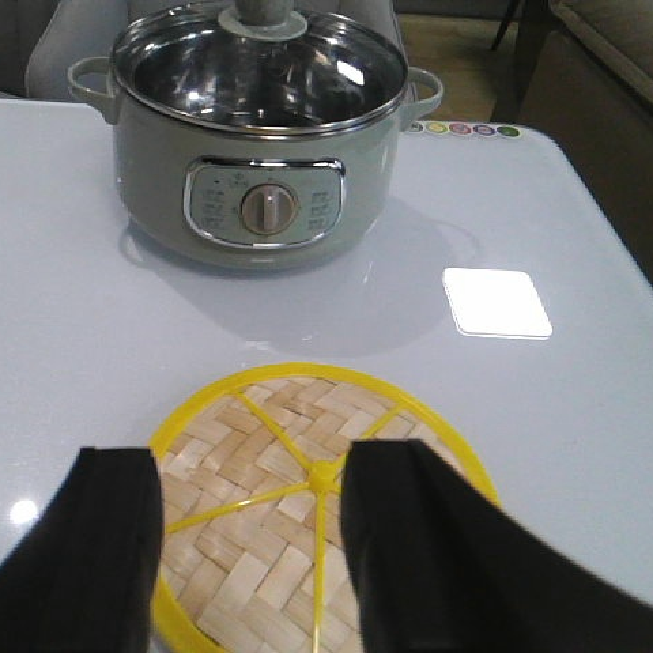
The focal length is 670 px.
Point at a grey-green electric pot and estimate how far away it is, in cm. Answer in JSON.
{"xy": [314, 128], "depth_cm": 46.7}
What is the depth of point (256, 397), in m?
0.438
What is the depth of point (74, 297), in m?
0.535
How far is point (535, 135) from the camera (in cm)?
77.4
